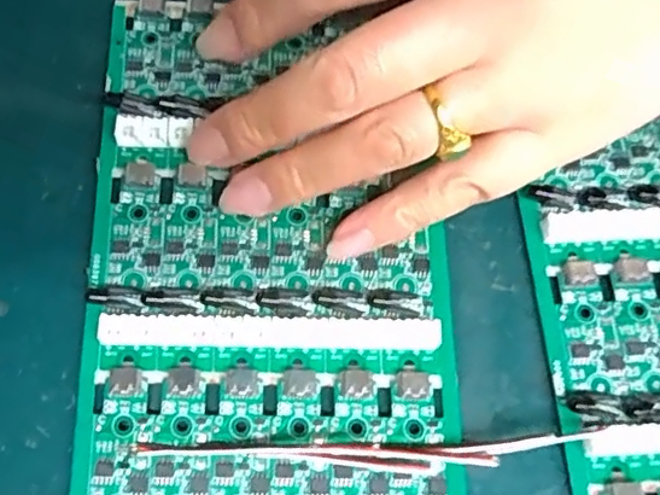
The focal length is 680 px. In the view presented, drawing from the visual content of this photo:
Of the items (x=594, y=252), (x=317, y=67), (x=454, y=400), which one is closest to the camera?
(x=317, y=67)

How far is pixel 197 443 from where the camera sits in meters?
0.181

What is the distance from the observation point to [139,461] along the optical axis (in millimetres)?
177

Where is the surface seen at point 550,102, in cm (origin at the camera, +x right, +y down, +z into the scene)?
(5.5, -3.7, 18.0)

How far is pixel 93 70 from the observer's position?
8.70 inches

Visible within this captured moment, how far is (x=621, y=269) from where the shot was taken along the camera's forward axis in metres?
0.216

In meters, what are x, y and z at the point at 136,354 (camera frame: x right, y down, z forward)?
(-0.055, 0.030, 0.187)

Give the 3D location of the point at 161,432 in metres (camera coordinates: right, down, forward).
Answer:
(-0.047, 0.051, 0.181)

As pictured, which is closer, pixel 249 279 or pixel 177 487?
pixel 177 487

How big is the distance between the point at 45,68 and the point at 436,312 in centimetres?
14.9

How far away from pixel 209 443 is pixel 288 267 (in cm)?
5.6

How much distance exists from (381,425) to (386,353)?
21 mm

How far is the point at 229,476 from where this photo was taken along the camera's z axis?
17.9cm

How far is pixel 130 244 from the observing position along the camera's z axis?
198 millimetres

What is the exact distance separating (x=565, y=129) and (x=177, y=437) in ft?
0.431

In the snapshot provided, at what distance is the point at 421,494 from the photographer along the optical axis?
185 mm

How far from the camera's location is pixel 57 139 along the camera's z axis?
21.1 cm

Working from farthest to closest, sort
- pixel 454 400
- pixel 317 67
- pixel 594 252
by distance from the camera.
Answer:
pixel 594 252, pixel 454 400, pixel 317 67

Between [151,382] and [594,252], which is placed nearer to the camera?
[151,382]

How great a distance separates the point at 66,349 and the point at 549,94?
5.80 inches

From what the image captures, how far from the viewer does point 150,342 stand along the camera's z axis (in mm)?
188

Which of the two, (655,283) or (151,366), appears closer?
(151,366)

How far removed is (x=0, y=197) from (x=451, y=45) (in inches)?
5.48
